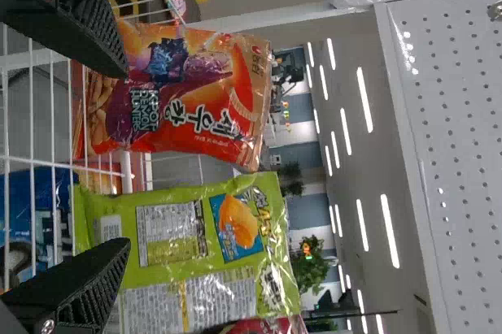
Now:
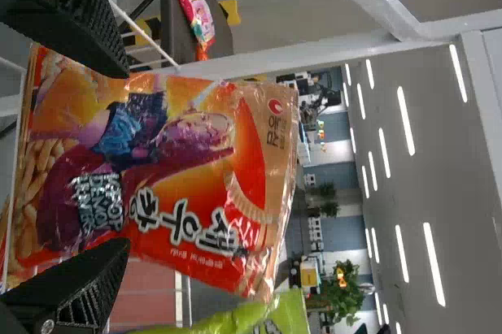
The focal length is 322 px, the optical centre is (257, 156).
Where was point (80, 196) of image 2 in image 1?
[134, 103]
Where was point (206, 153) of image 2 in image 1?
[215, 75]
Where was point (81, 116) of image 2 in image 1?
[133, 51]
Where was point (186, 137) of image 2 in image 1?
[202, 65]
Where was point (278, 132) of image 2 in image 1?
[259, 66]
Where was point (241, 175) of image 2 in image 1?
[237, 90]
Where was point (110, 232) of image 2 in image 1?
[148, 132]
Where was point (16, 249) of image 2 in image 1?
[92, 139]
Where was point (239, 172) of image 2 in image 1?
[236, 88]
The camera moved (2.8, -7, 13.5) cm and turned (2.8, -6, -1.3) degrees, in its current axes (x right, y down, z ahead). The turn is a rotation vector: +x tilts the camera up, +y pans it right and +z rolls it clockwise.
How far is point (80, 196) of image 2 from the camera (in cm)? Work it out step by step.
Same point in image 1: (134, 103)
Lens distortion: small
With the camera's turn undone = (134, 103) rotated by (-2.8, 6, 1.3) degrees = (173, 118)
Shift in x = 173 - 80 = 93 px
Pixels from centre = 173 - 257 = -84 px
Depth = (focal length · move right - pixels from centre · move ahead) / shift = (322 · 2.8 - (-84) · 13.5) / 93 = (901.6 - (-1134)) / 93 = 2035.6 / 93 = 21.9 cm
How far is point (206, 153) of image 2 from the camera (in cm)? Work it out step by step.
Same point in image 1: (215, 75)
Lens distortion: small
With the camera's turn undone = (215, 75) rotated by (-2.8, 6, 1.3) degrees = (251, 92)
Shift in y = 92 - 153 = -61 px
Pixels from centre = 92 - 156 = -64 px
Depth = (focal length · move down - pixels from centre · move ahead) / shift = (322 · (-7) - (-64) · 13.5) / (-61) = (-2254 - (-864)) / (-61) = -1390 / (-61) = 22.8 cm
